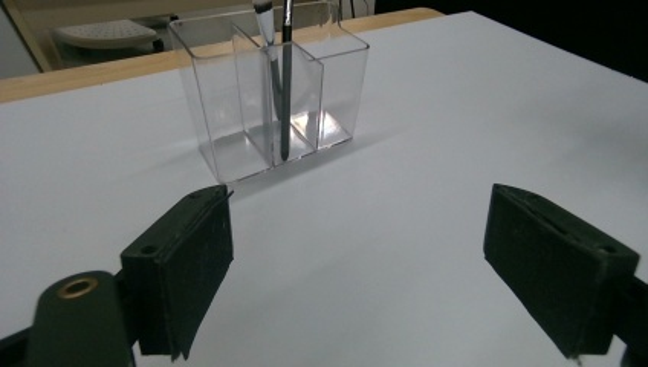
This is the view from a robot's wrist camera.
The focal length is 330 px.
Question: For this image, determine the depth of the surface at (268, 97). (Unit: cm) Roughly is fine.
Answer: 22 cm

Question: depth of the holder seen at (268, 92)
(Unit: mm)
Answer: 219 mm

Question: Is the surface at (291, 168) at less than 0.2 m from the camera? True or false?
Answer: False

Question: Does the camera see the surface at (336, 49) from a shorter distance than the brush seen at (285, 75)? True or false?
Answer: False

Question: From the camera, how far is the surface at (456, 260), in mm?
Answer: 220 mm

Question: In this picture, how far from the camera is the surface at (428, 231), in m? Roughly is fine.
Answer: 0.24 m

